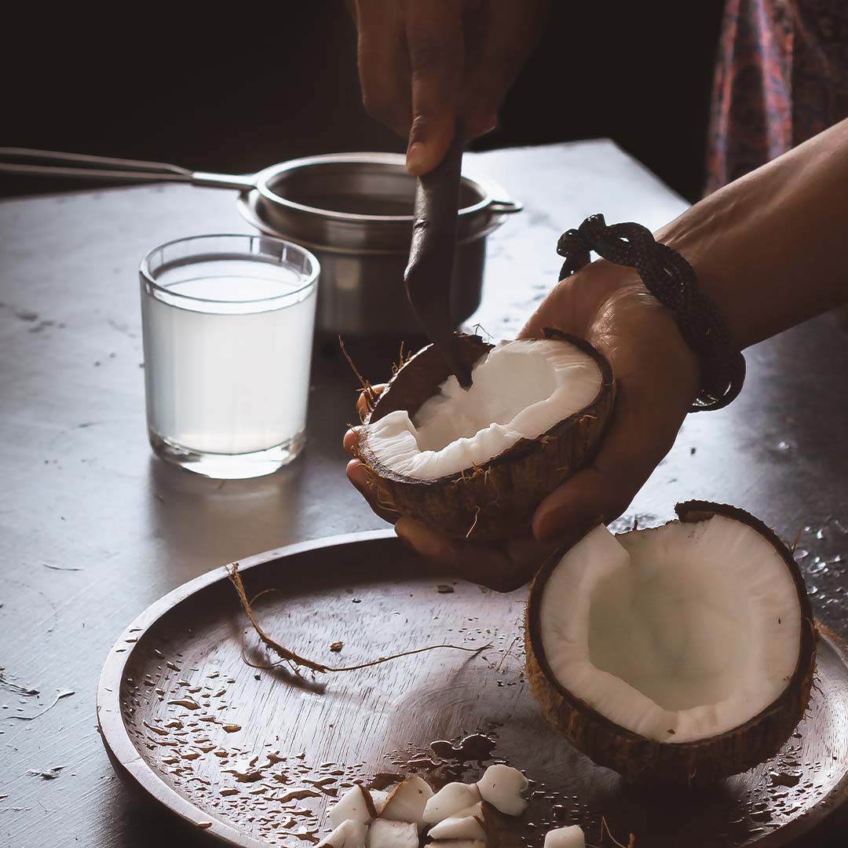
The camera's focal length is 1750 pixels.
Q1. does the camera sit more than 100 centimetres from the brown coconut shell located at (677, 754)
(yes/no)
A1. No

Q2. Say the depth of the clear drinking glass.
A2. 72.7 centimetres

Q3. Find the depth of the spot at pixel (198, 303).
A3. 71.6 centimetres

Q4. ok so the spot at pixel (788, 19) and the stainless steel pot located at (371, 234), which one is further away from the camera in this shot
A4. The spot at pixel (788, 19)

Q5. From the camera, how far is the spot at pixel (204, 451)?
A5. 75.3 centimetres

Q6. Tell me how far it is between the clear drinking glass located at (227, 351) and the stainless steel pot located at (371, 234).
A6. 11.1 centimetres

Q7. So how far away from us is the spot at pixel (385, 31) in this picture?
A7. 79.0 centimetres

